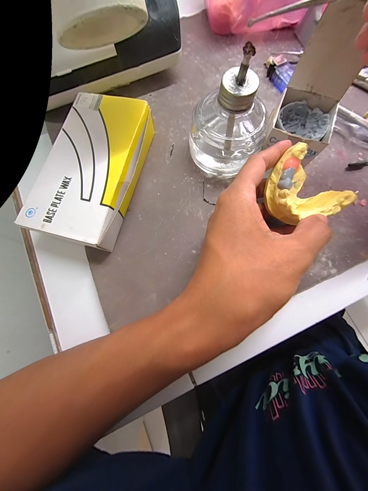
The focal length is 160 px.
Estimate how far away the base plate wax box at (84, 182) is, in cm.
16.7
